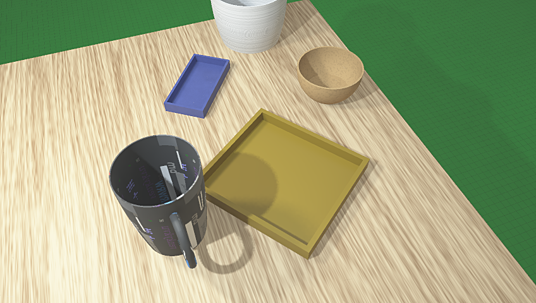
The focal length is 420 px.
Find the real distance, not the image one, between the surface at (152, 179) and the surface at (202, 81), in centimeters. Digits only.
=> 24.1
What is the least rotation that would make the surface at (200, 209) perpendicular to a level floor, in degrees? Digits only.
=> 3
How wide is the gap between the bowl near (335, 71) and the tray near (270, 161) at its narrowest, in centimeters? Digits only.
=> 5.6
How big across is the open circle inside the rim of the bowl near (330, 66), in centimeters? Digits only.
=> 9.6
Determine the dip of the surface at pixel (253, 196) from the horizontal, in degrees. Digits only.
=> 0
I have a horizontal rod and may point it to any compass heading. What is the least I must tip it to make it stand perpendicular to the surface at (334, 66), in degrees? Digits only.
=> 27
